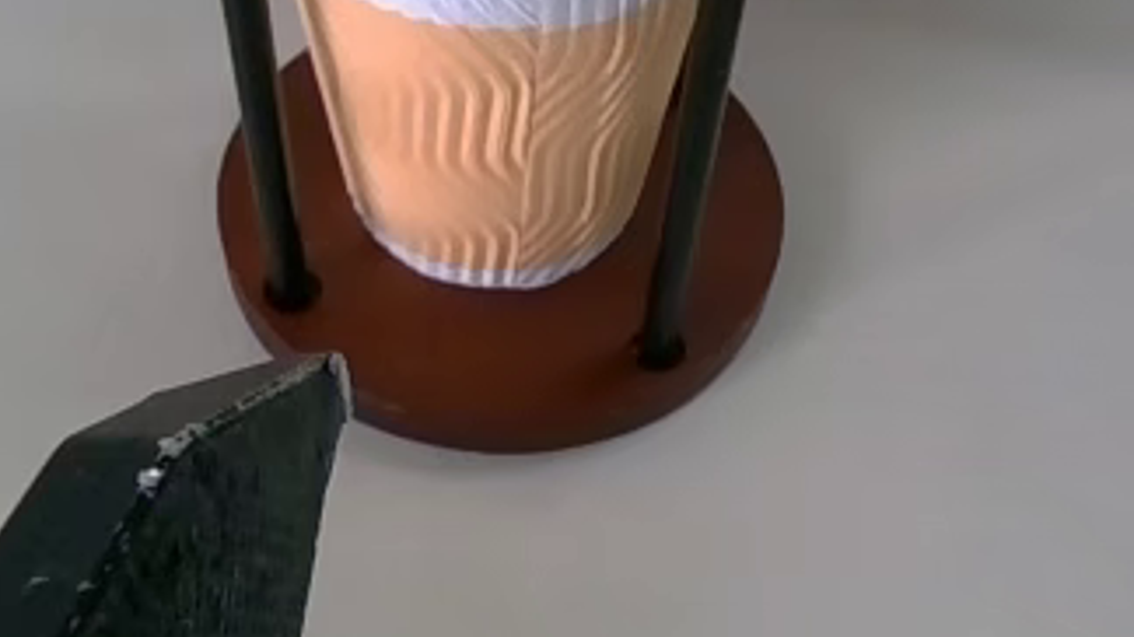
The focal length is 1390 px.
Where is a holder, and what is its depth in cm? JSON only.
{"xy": [565, 365], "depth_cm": 23.7}
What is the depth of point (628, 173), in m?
0.230
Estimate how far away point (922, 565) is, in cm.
23.3
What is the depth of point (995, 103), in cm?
30.0
